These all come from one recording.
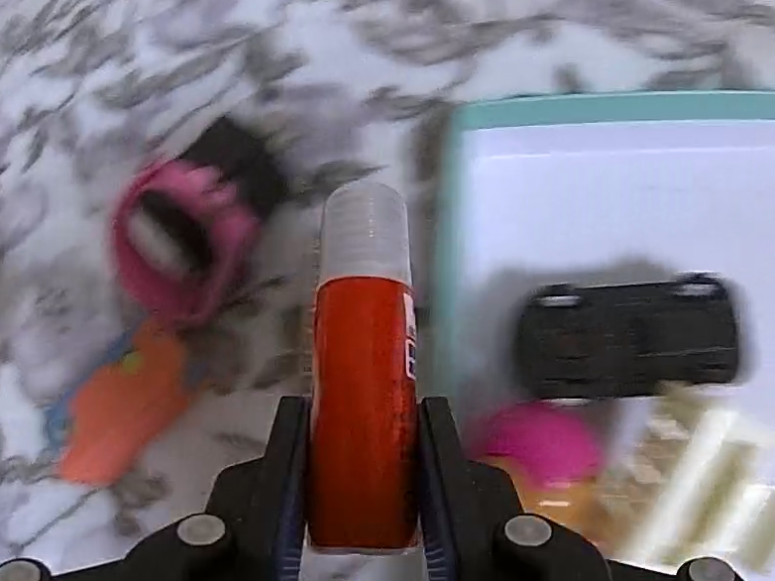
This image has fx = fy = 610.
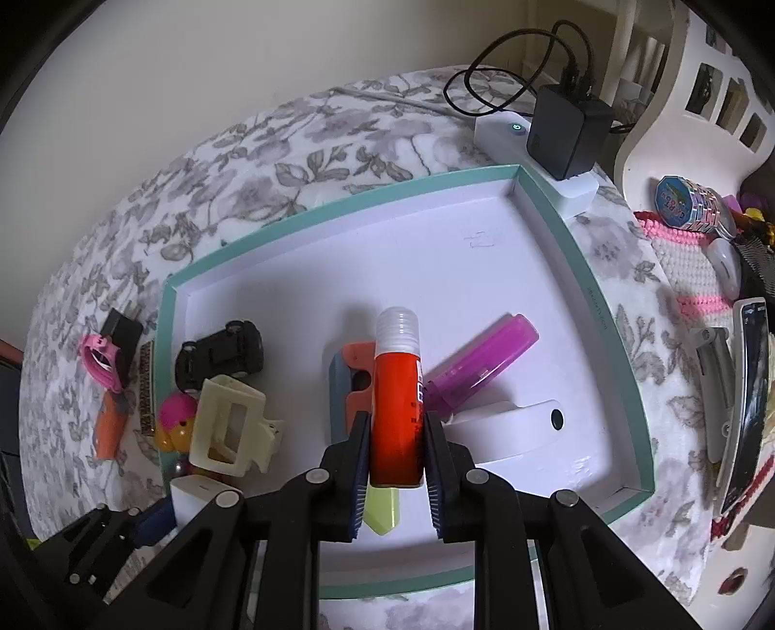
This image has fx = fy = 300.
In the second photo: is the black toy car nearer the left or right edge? left
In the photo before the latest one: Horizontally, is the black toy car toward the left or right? right
